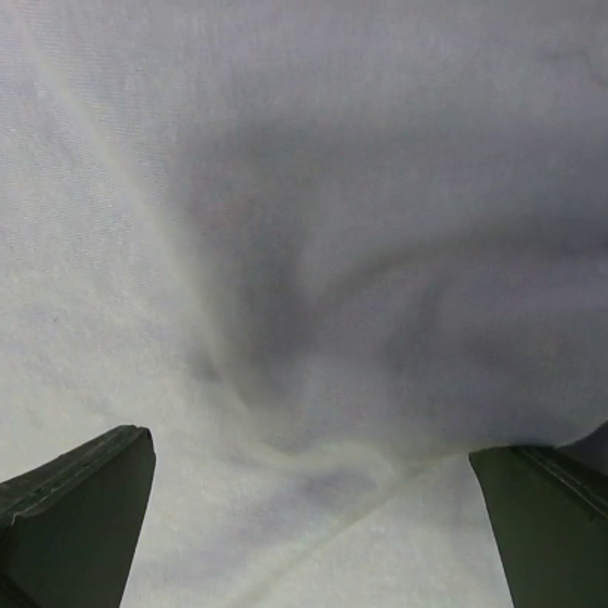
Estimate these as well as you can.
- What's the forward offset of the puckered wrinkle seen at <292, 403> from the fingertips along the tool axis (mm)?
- About 7 millimetres.
